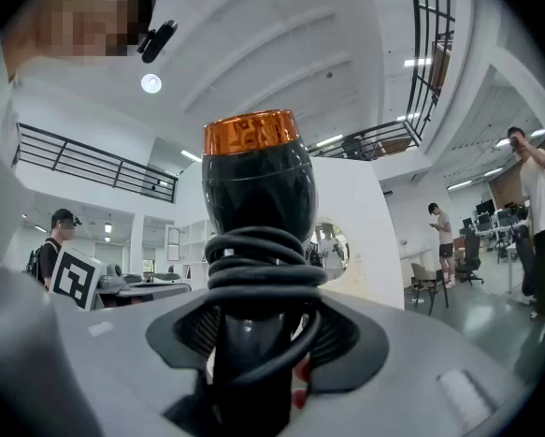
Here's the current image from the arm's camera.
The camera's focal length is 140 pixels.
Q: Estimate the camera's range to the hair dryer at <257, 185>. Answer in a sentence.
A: From the viewpoint of this photo, the hair dryer at <257, 185> is 0.08 metres away.
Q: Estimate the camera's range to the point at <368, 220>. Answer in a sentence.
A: From the viewpoint of this photo, the point at <368, 220> is 1.19 metres away.
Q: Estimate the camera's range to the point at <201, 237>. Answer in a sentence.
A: From the viewpoint of this photo, the point at <201, 237> is 1.97 metres away.
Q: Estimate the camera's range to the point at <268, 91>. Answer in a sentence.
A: From the viewpoint of this photo, the point at <268, 91> is 3.71 metres away.
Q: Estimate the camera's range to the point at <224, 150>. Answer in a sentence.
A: From the viewpoint of this photo, the point at <224, 150> is 0.07 metres away.
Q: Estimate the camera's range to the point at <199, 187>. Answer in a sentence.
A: From the viewpoint of this photo, the point at <199, 187> is 2.74 metres away.
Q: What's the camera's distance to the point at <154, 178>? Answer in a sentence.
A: In this image, the depth of the point at <154, 178> is roughly 3.18 metres.
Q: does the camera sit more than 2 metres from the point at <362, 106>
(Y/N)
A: Y
